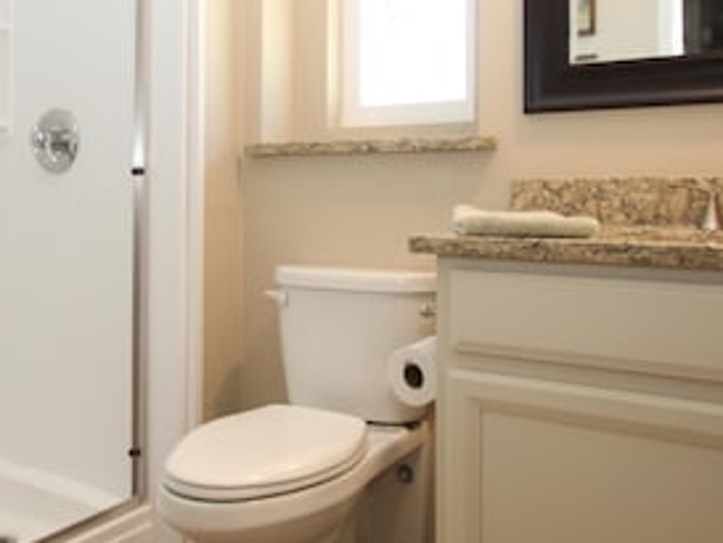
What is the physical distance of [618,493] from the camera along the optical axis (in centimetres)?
105

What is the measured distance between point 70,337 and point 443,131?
118cm

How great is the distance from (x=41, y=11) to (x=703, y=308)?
1867 mm

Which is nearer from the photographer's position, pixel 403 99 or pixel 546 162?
pixel 546 162

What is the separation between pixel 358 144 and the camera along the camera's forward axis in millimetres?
1714

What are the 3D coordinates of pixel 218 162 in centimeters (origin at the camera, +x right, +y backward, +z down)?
(-38, -182, -30)

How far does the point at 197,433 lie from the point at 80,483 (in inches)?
27.9

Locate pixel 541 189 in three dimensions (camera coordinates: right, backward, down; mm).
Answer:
(387, -1548, -188)

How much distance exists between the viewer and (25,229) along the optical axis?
6.63ft

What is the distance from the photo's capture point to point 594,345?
1.05 metres

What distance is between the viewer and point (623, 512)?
3.45ft

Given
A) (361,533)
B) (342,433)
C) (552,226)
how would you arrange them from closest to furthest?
(552,226) < (342,433) < (361,533)

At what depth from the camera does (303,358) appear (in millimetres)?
1676

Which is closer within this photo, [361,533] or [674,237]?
[674,237]

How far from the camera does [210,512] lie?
125cm

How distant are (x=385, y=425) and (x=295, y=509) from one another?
0.39m

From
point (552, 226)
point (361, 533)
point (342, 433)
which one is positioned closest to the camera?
point (552, 226)

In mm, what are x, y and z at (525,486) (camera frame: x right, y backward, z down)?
(239, -1117, 310)

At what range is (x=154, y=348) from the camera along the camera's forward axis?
5.92 feet

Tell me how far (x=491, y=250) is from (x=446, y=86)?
88cm

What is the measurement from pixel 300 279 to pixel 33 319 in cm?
91

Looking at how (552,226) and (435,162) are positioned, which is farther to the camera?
(435,162)

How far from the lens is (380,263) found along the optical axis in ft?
5.85
